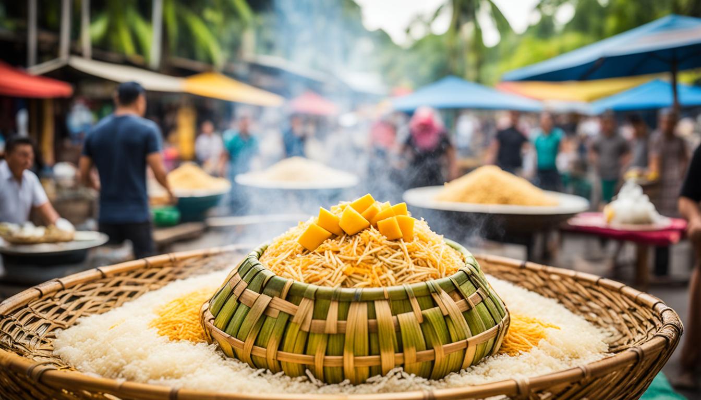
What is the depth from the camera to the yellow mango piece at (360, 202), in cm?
157.8
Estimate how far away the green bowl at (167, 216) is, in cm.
621.1
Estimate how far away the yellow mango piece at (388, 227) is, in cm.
145.6
